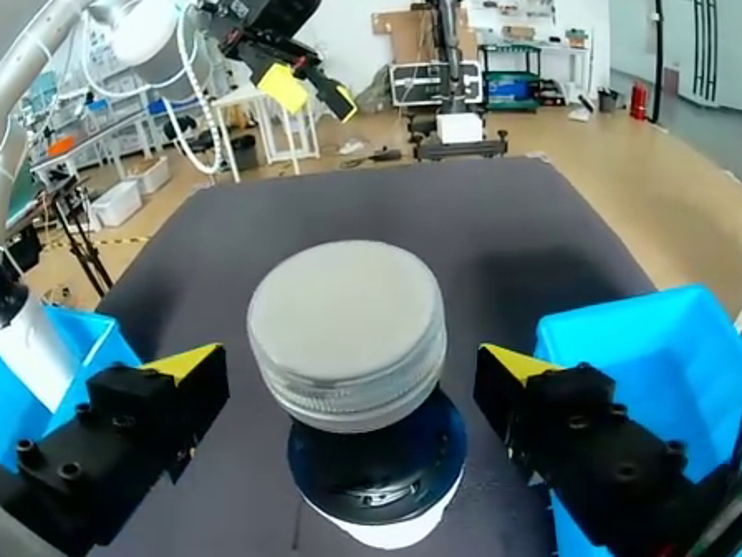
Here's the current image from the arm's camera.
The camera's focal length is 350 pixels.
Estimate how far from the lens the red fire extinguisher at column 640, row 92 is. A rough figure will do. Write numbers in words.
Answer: Two hundred eighty-nine centimetres
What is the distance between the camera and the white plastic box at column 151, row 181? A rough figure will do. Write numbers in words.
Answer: Two hundred seventy-one centimetres
